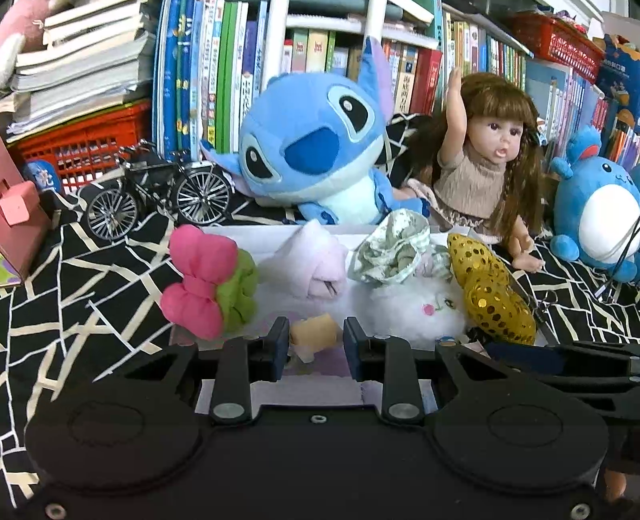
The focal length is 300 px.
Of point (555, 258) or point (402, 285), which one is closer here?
point (402, 285)

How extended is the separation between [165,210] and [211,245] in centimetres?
17.8

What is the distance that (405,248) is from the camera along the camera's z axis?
245mm

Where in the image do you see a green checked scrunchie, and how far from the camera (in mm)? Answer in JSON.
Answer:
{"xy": [394, 248], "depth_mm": 249}

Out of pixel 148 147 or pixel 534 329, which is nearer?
pixel 534 329

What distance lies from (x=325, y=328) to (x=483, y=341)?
134 mm

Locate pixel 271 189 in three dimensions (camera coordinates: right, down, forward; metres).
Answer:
(-0.044, -0.061, 0.277)

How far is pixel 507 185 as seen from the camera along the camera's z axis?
32.0cm

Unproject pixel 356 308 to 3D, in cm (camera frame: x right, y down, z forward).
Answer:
(3.1, 4.5, 24.0)

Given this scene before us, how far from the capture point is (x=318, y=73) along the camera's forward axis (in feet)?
0.798

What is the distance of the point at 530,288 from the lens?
0.303 metres

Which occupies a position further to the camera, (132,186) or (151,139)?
(151,139)

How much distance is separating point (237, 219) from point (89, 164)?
21.3 cm

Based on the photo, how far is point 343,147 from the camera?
0.245 metres

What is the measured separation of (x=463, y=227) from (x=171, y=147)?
1.202 feet

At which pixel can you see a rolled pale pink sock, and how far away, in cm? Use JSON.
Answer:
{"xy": [315, 263], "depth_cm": 23.2}

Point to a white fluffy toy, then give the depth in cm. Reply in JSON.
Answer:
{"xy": [416, 315], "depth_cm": 19.5}

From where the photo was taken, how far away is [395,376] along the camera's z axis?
72 mm

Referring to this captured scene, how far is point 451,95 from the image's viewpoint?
0.904ft

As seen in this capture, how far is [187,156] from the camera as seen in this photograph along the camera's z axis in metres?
0.322
